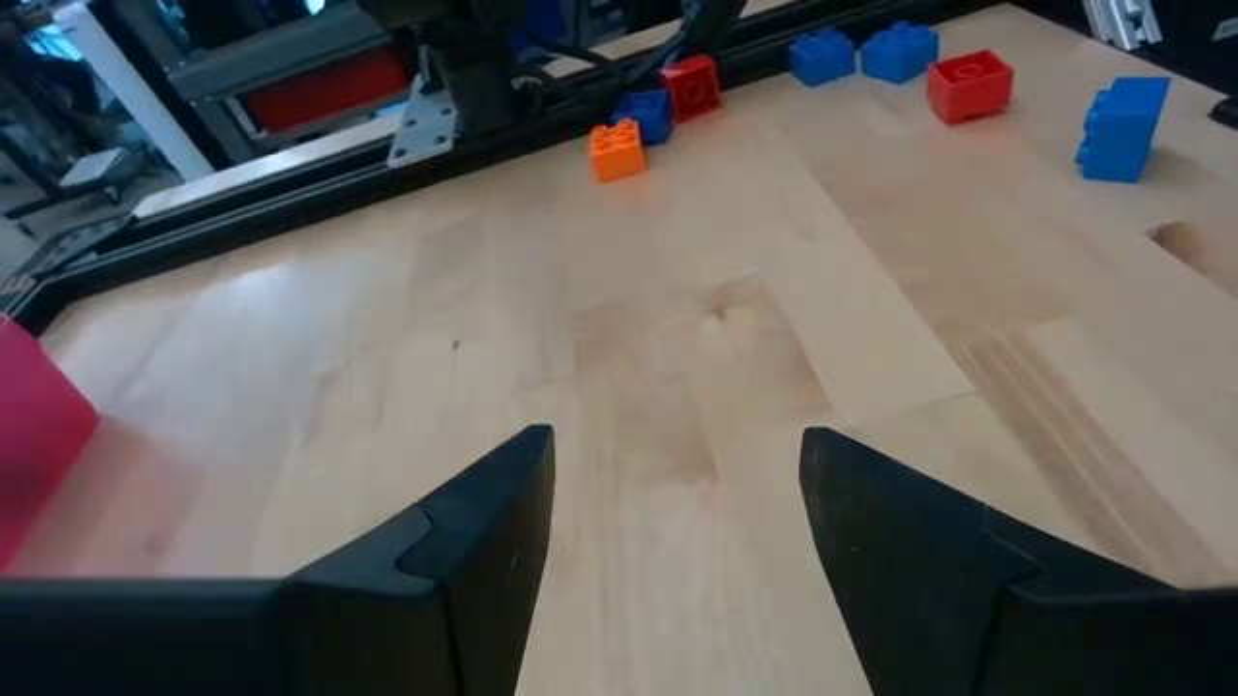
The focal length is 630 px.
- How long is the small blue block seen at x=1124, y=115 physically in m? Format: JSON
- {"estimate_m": 0.043}
